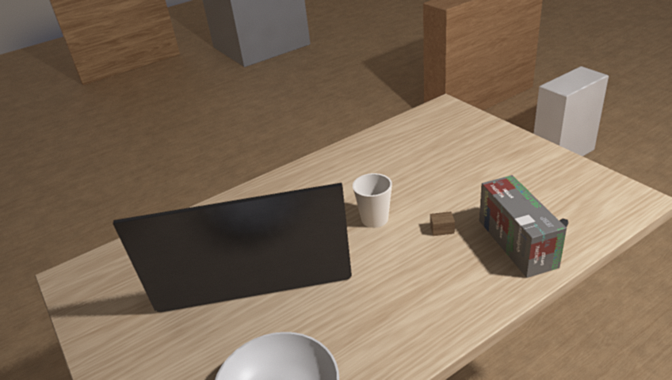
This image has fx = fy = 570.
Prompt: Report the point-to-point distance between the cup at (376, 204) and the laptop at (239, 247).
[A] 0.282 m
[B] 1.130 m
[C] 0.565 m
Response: [A]

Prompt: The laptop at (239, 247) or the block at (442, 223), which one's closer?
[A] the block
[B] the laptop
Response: [B]

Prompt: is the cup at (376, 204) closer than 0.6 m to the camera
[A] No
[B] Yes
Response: [A]

